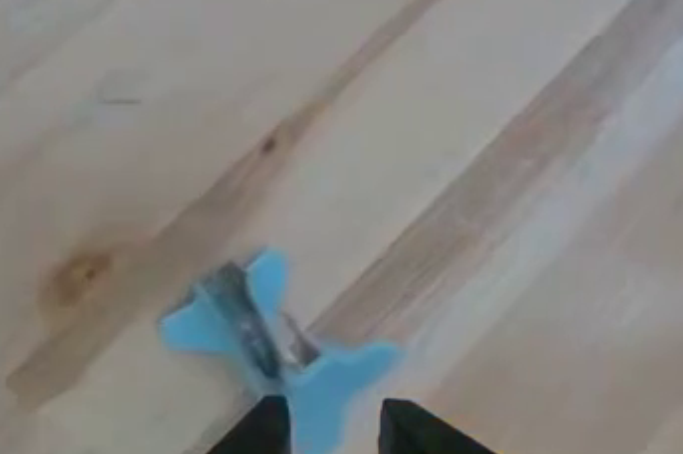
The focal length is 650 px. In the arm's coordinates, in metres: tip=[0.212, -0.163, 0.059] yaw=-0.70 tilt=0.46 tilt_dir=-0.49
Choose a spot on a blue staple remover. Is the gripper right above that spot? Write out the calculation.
Blue staple remover: pixel (231, 321)
Going straight down, the gripper lands at: (199, 322)
Error right in the picture ≈ 0.008 m
Error up in the picture ≈ -0.001 m
Picture right, in the arm's axes = (cos(yaw), sin(yaw)) = (cos(-0.70), sin(-0.70)) = (0.765, -0.644)
Picture up, in the arm's axes = (-sin(yaw), cos(yaw)) = (0.644, 0.765)
Move = error right · picture right + error up · picture up = 0.008 · (0.765, -0.644) + (-0.001) · (0.644, 0.765) = (0.005, -0.006) m
New position = tip + move = (0.212, -0.163) + (0.005, -0.006) = (0.217, -0.169) m
Length of the move = √(0.005² + (-0.006)²) = 0.008 m
Lined up (within 0.02 m)? 0.008 < 0.02, so yes
